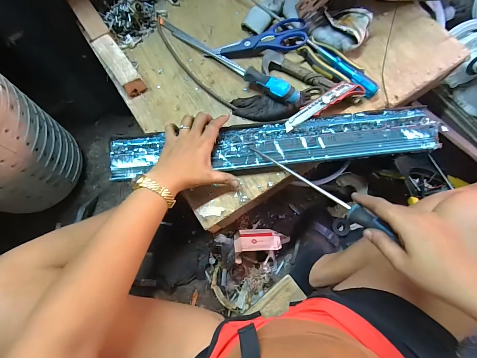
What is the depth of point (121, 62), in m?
0.49
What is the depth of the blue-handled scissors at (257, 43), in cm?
51.0
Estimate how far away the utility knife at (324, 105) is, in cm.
47.1
